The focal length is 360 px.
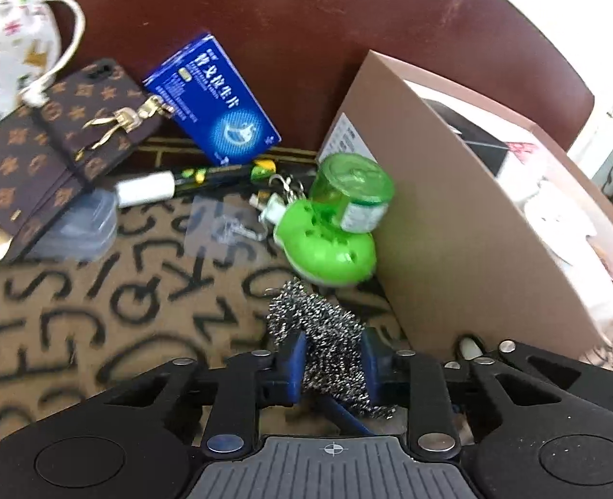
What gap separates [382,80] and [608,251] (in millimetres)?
331

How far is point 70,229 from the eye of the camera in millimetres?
170

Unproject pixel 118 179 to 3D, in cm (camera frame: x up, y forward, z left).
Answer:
(4.7, 21.5, 12.7)

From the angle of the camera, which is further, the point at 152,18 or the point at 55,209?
the point at 152,18

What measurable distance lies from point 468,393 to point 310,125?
0.879 ft

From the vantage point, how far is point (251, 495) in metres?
0.047

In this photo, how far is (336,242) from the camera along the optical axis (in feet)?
0.713

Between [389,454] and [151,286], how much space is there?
0.554 ft

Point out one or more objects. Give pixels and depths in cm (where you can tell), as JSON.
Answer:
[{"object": "green bottle", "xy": [340, 224], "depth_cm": 19.9}, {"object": "open cardboard box", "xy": [470, 253], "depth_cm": 18.2}, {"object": "steel scourer", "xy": [326, 349]}, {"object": "blue packet", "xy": [213, 99], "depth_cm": 23.6}]

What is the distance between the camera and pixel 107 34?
0.593ft

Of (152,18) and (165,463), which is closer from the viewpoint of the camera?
(165,463)

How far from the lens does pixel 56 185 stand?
0.158 m

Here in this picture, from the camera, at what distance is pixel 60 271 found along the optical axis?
0.170 m

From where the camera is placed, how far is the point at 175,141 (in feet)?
0.855

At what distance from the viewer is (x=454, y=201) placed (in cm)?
19.1

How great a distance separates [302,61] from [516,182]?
210mm

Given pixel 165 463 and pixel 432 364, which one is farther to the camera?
pixel 432 364

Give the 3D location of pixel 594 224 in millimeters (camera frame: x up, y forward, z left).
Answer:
(31, 327, -344)
